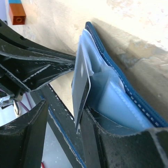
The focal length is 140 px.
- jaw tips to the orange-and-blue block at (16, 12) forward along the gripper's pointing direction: 0.261 meters
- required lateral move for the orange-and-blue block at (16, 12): left
